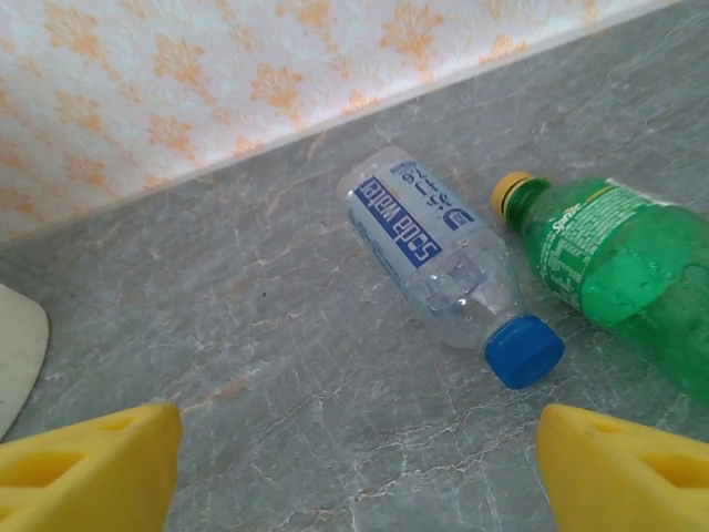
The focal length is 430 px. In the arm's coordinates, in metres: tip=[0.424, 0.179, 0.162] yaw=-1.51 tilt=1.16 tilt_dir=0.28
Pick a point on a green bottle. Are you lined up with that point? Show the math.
Green bottle: at (620, 259)
Where the gripper would land if lowered straight down: (498, 511)
Error right in the picture ≈ 0.076 m
Error up in the picture ≈ 0.077 m
Picture right, in the arm's axes = (cos(yaw), sin(yaw)) = (cos(-1.51), sin(-1.51)) = (0.061, -0.998)
Picture up, in the arm's axes = (-sin(yaw), cos(yaw)) = (0.998, 0.061)
Move = error right × picture right + error up × picture up = 0.076 × (0.061, -0.998) + 0.077 × (0.998, 0.061) = (0.081, -0.071) m
New position = tip + move = (0.424, 0.179) + (0.081, -0.071) = (0.505, 0.108) m
Length of the move = √(0.081² + (-0.071)²) = 0.108 m
Lined up (within 0.02 m)? 0.108 ≥ 0.02, so no
